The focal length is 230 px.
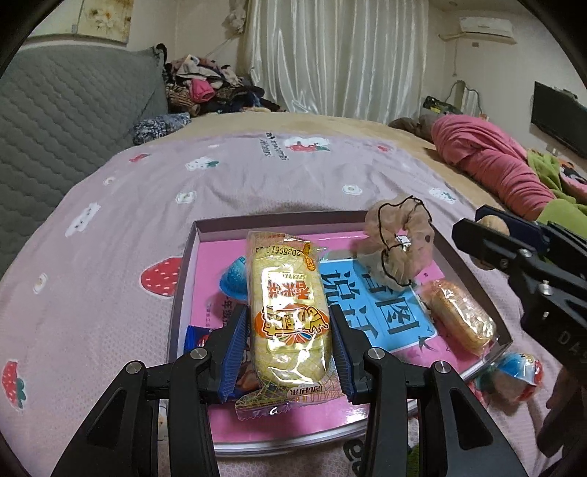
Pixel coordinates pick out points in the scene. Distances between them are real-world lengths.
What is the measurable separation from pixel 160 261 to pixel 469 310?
33.1cm

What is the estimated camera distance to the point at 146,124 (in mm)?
776

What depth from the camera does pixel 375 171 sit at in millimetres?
438

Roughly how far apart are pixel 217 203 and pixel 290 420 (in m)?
0.29

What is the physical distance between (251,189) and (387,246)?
0.23 meters

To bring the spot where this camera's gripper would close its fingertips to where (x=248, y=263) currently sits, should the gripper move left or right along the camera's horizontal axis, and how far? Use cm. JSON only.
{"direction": "left", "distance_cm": 2.2}

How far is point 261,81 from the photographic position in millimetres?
1787

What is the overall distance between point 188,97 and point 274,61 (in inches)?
44.65

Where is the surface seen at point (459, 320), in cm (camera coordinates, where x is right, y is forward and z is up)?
(16.0, 16.3, -6.5)

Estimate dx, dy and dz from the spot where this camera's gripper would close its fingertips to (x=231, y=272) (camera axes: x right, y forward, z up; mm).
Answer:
(-47, 48, 18)

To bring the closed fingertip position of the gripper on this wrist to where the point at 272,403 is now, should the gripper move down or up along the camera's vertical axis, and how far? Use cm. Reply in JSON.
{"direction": "down", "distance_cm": 3.6}

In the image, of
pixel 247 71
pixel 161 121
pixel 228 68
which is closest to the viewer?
pixel 161 121

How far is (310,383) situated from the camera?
9.0 centimetres

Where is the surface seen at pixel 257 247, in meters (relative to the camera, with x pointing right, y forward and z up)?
(-0.018, 0.126, 0.002)

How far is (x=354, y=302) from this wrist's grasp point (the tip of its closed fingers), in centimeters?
10.0

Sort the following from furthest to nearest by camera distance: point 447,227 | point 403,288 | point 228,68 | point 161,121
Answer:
point 228,68, point 161,121, point 447,227, point 403,288

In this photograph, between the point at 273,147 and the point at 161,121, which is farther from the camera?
the point at 161,121

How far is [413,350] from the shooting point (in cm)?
16.7

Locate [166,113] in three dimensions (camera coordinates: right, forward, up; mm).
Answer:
(-809, 1120, 906)

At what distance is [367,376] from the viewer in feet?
0.23

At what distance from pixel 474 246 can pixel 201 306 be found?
0.21 meters

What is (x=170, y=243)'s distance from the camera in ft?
0.82

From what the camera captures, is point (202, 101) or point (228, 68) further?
point (228, 68)

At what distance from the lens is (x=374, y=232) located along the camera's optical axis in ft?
0.77

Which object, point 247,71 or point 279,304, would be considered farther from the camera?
point 247,71

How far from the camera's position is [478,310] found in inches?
6.36

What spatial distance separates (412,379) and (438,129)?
997mm
